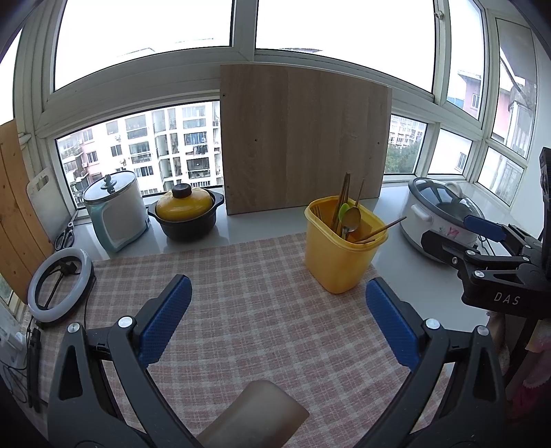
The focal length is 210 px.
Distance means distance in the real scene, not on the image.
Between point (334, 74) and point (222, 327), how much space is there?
66.7 cm

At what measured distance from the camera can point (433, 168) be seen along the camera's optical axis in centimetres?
98.5

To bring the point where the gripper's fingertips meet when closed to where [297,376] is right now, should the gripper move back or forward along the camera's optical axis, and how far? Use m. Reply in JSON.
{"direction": "forward", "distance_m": 0.127}

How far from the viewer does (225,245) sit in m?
0.498

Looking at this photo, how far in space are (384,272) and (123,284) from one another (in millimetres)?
591

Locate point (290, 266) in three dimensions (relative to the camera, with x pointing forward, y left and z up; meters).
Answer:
(0.449, -0.029, -0.105)

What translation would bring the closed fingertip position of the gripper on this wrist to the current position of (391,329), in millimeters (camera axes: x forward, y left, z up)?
(-52, -54, -17)

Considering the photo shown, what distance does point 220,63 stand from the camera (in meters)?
0.419

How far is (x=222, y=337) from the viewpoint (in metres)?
0.308

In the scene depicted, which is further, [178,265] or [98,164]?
[98,164]

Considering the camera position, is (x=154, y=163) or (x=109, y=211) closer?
(x=109, y=211)

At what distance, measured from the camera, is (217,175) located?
26.51 inches

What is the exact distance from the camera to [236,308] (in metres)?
0.359

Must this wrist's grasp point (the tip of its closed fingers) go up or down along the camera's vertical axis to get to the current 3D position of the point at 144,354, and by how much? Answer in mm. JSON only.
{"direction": "down", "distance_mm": 17}

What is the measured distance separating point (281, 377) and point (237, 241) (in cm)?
33.4

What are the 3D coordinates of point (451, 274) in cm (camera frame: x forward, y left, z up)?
(41.6, -47.4, -15.4)

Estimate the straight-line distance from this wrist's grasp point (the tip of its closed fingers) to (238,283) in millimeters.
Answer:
301

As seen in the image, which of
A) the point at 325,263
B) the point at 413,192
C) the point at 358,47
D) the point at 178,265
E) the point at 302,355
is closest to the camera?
the point at 302,355

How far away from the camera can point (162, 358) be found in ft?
0.835

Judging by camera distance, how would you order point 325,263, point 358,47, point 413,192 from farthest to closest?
point 358,47, point 413,192, point 325,263

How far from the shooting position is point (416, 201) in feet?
1.499

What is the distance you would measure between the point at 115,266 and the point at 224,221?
1.067 ft

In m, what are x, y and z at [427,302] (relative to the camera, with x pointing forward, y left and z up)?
(0.358, -0.336, -0.188)

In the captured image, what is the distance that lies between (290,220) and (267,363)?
391 millimetres

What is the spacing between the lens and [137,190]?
0.471m

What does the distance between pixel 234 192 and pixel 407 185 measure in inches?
31.52

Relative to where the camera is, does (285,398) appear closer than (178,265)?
Yes
